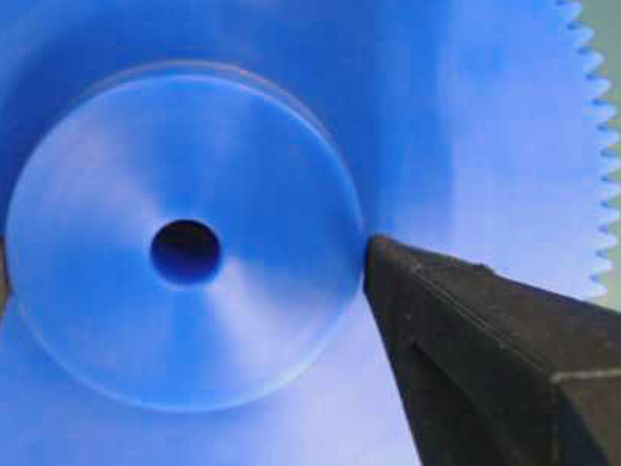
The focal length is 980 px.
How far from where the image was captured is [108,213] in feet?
0.516

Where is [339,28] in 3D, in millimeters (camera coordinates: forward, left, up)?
(163, -5, 34)

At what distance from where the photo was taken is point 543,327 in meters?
0.114

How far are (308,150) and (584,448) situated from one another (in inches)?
3.15

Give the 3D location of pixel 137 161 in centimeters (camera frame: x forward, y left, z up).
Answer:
(15.5, 2.8, 1.1)

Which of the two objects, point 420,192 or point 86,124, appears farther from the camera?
point 420,192

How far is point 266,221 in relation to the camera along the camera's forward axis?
162 mm

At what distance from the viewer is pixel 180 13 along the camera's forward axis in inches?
6.27

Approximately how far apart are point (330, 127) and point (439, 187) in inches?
0.88

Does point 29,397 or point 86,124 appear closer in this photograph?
point 86,124

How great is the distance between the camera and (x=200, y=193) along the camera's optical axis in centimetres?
15.9

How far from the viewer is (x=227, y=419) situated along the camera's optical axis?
0.611 feet

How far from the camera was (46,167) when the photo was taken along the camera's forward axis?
6.04 inches

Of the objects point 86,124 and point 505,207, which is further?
point 505,207

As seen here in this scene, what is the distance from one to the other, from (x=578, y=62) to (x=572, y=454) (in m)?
0.094

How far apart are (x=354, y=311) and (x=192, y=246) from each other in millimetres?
33

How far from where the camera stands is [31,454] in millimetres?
185

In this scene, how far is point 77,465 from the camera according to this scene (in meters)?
0.186

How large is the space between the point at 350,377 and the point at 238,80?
0.063 m

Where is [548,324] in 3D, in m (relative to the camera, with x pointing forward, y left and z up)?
(0.115, -0.027, -0.010)

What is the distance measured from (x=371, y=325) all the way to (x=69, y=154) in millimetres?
65
